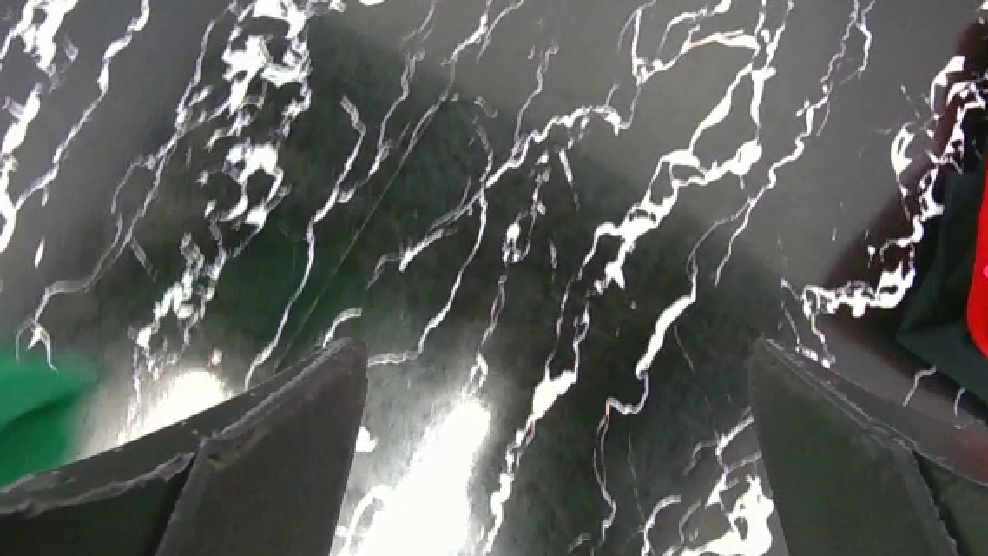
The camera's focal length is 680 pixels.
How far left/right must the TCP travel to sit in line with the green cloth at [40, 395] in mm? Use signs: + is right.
-254
